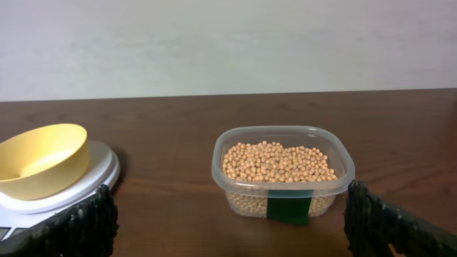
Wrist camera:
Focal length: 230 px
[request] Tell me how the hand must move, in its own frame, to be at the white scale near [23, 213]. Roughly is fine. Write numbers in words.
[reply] twenty-four centimetres left / fourteen centimetres down / thirteen centimetres forward
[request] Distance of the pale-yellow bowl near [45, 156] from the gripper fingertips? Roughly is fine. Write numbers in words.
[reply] thirty-six centimetres
